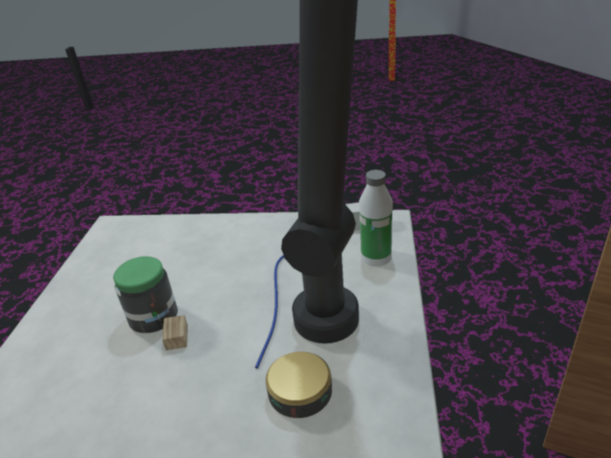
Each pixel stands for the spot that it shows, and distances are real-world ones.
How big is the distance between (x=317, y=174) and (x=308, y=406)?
0.283 metres

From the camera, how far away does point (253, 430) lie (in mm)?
637

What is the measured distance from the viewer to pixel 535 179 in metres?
2.621

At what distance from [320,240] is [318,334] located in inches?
6.46

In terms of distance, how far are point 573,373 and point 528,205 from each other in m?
1.328

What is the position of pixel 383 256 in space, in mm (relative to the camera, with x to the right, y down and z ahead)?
(131, 46, 866)

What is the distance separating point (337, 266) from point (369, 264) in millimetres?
194

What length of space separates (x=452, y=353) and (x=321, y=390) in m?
1.227

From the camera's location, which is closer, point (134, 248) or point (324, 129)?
point (324, 129)

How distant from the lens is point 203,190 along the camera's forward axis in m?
2.811

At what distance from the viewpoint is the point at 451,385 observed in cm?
163.5

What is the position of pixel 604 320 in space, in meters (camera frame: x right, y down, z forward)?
(0.660, 0.203, 1.134)

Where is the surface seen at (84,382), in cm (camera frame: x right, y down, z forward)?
(-31.0, 21.6, 72.1)

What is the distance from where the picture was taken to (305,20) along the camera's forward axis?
0.506m

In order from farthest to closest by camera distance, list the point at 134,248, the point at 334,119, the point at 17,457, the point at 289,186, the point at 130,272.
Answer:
the point at 289,186
the point at 134,248
the point at 130,272
the point at 17,457
the point at 334,119

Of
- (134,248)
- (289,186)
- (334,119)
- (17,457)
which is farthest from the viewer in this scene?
(289,186)

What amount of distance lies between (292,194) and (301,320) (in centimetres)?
198.6

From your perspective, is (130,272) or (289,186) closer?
(130,272)

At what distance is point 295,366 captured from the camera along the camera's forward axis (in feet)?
2.193

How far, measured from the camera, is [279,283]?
86.1 centimetres

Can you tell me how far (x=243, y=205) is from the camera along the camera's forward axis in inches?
104.12

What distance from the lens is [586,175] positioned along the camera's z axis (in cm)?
260.4

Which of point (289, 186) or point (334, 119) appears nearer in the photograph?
point (334, 119)
